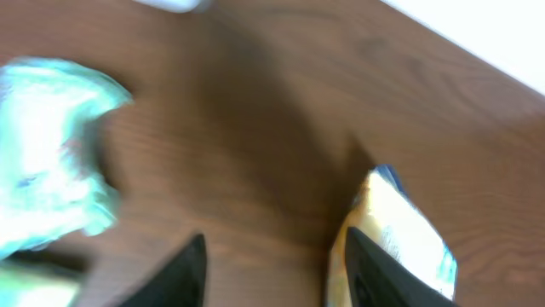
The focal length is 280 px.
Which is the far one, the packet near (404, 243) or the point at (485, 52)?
the point at (485, 52)

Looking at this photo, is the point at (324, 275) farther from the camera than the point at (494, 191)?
no

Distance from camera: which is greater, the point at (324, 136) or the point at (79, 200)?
the point at (324, 136)

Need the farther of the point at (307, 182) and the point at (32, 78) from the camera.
the point at (307, 182)

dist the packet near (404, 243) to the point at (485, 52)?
16.0 inches

